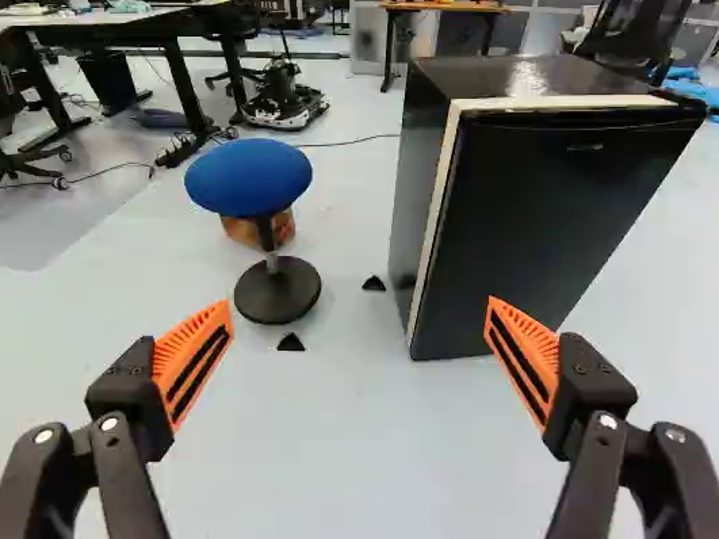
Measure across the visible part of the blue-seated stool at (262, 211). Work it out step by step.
Real span ≈ 58.5 cm
Edge pixels: (233, 142), (305, 312)
Apparent span = √((305 − 233)² + (312 − 142)²) = 185 px
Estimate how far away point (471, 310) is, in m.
0.883
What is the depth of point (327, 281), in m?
1.293
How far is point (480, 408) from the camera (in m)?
0.927
